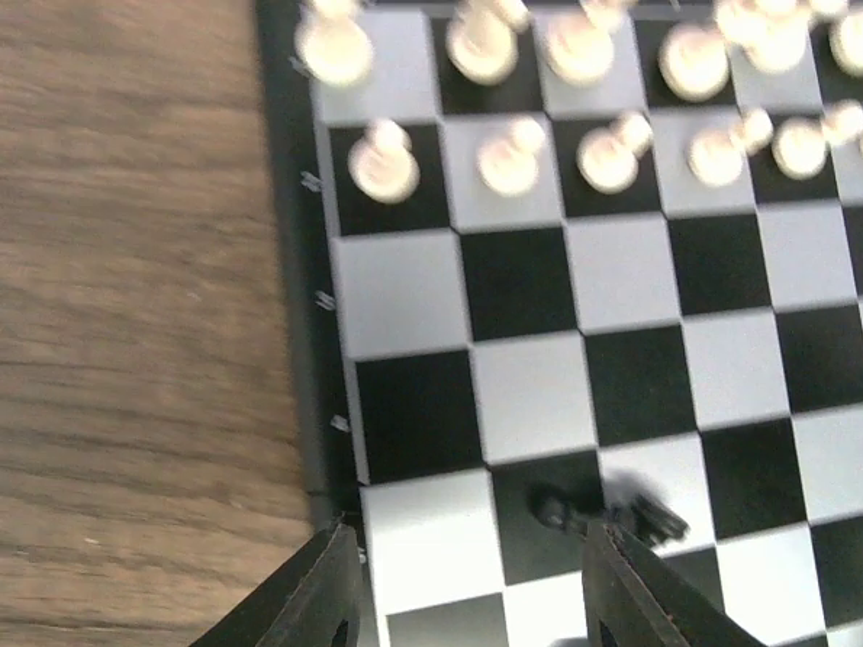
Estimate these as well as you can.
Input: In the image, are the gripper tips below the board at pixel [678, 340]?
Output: yes
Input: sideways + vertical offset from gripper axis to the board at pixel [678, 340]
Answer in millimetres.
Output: right by 60 mm / up by 6 mm
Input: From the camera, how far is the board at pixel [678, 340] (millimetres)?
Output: about 165 mm
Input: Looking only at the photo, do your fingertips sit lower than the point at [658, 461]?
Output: yes
